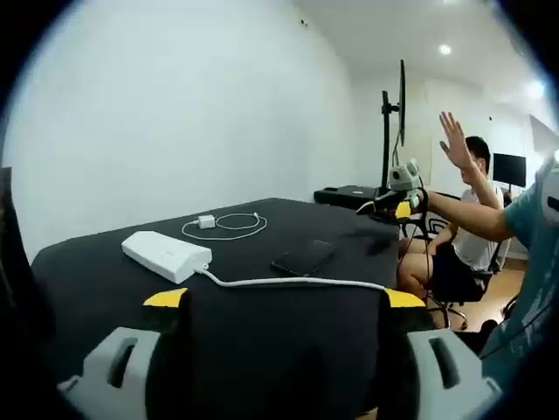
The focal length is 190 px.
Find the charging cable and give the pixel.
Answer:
(234,224)

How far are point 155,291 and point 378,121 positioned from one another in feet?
8.073

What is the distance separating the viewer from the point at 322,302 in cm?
23.1

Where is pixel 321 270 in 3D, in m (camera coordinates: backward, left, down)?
(-0.318, -0.071, 0.109)

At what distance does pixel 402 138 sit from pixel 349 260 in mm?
849

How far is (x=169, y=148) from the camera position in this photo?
0.544 m

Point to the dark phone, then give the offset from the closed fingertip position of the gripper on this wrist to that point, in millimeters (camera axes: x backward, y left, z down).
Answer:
(302, 257), offset (-242, -43, 45)

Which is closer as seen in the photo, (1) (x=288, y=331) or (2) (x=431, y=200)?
(1) (x=288, y=331)

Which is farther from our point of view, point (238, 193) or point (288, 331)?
point (238, 193)

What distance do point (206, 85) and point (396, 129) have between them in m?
2.108

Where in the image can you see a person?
[472,227]

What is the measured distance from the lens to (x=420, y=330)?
0.054 m

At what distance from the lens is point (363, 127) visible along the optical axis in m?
1.971

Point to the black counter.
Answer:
(105, 262)

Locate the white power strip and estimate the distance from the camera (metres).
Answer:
(166, 255), 0.270 metres

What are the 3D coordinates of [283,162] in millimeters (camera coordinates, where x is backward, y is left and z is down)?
(-1078, -3, -288)

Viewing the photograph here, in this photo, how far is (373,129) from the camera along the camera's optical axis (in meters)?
1.924

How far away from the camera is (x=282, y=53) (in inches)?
34.58

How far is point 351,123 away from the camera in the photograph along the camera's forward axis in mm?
1917

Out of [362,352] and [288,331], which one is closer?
[362,352]

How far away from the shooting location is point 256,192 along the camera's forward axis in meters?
0.949

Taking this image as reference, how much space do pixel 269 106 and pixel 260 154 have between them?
28.5 centimetres
